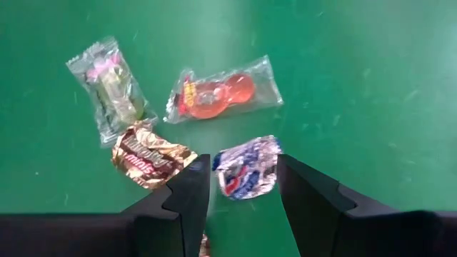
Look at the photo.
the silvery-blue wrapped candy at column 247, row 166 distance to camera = 12.7 cm
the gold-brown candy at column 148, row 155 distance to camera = 13.0 cm
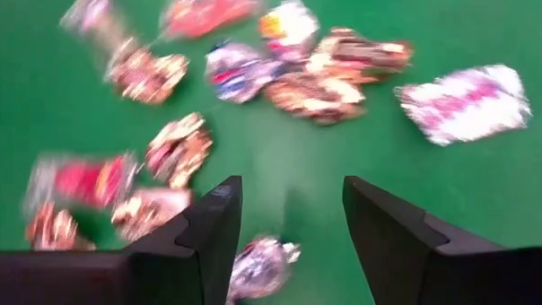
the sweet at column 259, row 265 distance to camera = 14.2 cm
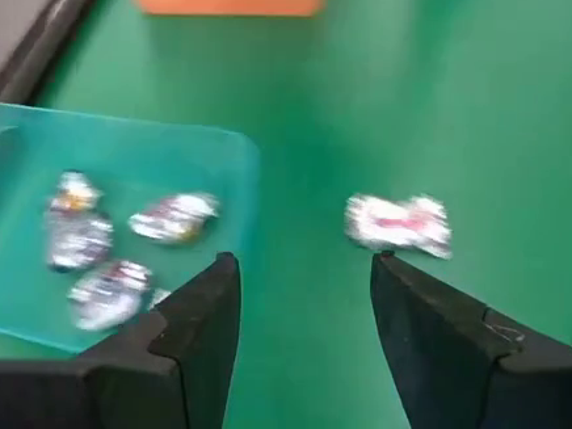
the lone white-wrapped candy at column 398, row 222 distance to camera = 25.4 cm
